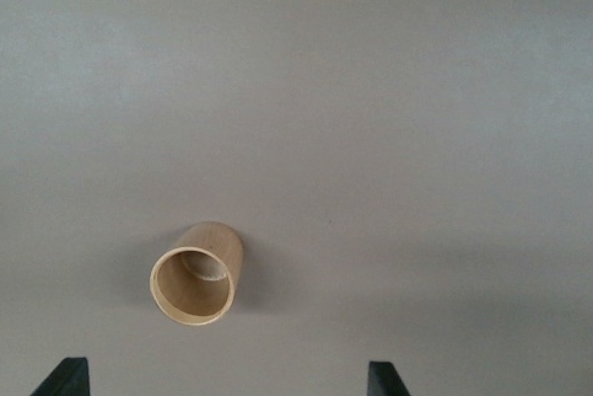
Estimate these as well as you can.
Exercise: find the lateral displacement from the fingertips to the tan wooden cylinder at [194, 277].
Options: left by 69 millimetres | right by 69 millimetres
left by 69 millimetres
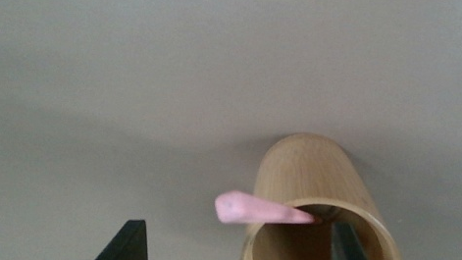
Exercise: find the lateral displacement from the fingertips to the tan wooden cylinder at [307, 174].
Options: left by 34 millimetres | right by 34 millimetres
right by 34 millimetres
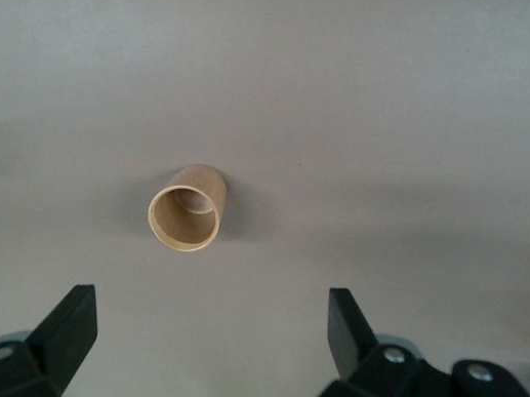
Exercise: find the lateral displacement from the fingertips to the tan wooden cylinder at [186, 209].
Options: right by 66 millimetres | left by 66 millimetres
left by 66 millimetres
